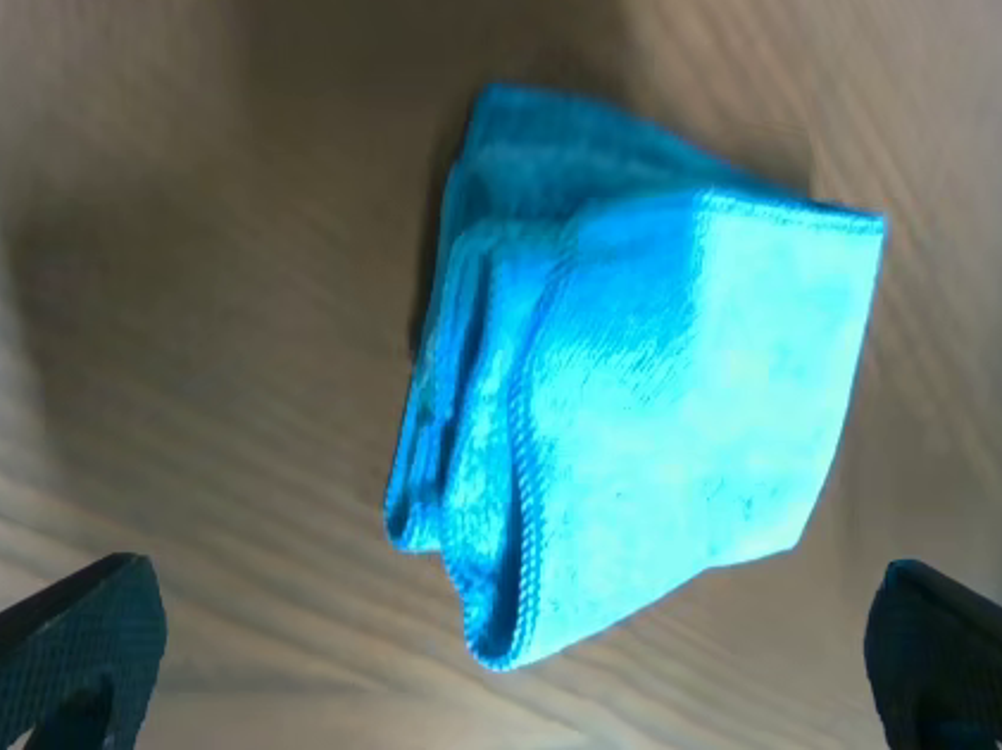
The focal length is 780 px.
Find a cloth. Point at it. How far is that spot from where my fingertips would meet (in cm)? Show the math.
Where the fingertips would meet: at (499, 597), depth ≈ 9.5 cm
Cloth: at (636, 367), depth ≈ 19.3 cm
Ahead = object depth − fingertip depth = 19.3 − 9.5 = 9.8 cm
Right of the fingertips ≈ 3.3 cm
Down from the fingertips ≈ -2.3 cm
Distance = √(ahead² + right² + down²) = √(9.8² + 3.3² + (-2.3)²) = 10.6 cm
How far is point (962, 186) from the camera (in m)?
0.358
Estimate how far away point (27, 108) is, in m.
0.144
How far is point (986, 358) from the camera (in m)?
0.410
